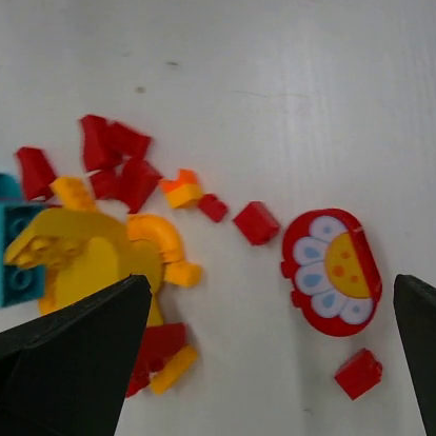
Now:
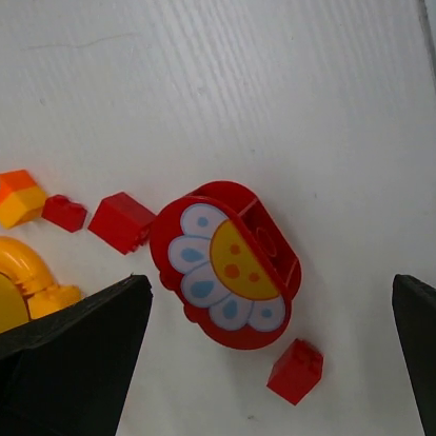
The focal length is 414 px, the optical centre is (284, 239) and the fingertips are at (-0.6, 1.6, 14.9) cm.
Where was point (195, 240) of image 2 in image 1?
[317, 242]
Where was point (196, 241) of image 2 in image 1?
[318, 243]
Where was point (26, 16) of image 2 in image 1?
[235, 70]
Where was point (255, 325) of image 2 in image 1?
[344, 317]
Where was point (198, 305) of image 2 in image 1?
[305, 293]
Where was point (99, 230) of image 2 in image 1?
[241, 223]
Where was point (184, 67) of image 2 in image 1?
[332, 125]
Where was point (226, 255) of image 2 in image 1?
[338, 258]
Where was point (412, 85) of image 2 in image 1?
out of view
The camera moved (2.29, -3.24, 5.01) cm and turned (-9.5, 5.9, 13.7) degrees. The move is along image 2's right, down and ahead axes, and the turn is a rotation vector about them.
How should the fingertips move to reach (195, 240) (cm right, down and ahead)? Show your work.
In image 1: (317, 242)
Lens distortion: small
Corrected for the turn = (317, 242) rotated by (9.5, -5.9, -13.7) degrees = (266, 171)
Disparity in x = 266 - 195 = 71 px
Pixels from centre = 266 - 284 = -18 px
Depth = (focal length · move right - pixels from centre · move ahead) / disparity = (414 · 2.29 - (-18) · 5.01) / 71 = (948.06 - (-90.18)) / 71 = 1038.24 / 71 = 14.6 cm
Right of the camera = (x - centre x) · depth / focal length = (195 - 284) · 14.6 / 414 = -3.1 cm
Down from the camera = (y - centre y) · depth / focal length = (240 - 239) · 14.6 / 414 = 0.0 cm
From the fingertips = (right, down, depth) - fingertips = (-3.1, 0.0, 14.6) - (-0.6, 1.6, 14.9) = (-2.5, -1.6, -0.3) cm
Between the fingers? maybe
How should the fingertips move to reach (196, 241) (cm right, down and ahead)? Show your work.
In image 1: (318, 243)
Lens distortion: small
Corrected for the turn = (318, 243) rotated by (9.5, -5.9, -13.7) degrees = (267, 171)
Disparity in x = 267 - 196 = 71 px
Pixels from centre = 267 - 284 = -17 px
Depth = (focal length · move right - pixels from centre · move ahead) / disparity = (414 · 2.29 - (-17) · 5.01) / 71 = (948.06 - (-85.17)) / 71 = 1033.23 / 71 = 14.6 cm
Right of the camera = (x - centre x) · depth / focal length = (196 - 284) · 14.6 / 414 = -3.1 cm
Down from the camera = (y - centre y) · depth / focal length = (241 - 239) · 14.6 / 414 = 0.1 cm
From the fingertips = (right, down, depth) - fingertips = (-3.1, 0.1, 14.6) - (-0.6, 1.6, 14.9) = (-2.5, -1.5, -0.3) cm
Between the fingers? maybe
